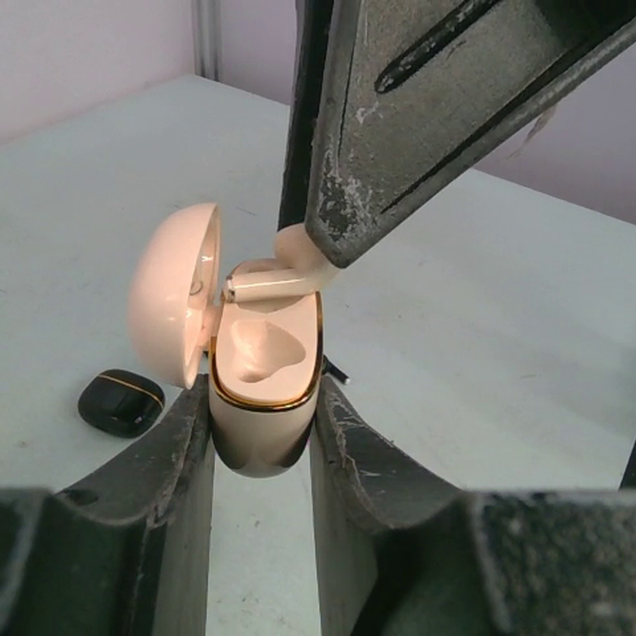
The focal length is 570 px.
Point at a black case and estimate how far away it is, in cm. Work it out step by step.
Location: (122, 402)
Opposite edges: (106, 432), (135, 374)
Span in the image = sqrt((135 - 106)^2 + (432 - 374)^2) = 65 px
Actual span ≈ 4.2 cm
Distance = focal length * actual span / span in the image = 570 * 4.2 / 65 = 36.8 cm
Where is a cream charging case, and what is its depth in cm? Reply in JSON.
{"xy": [266, 386], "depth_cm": 10.8}
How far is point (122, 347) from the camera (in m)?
0.435
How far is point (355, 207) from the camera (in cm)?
11.3
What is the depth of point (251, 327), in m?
0.121
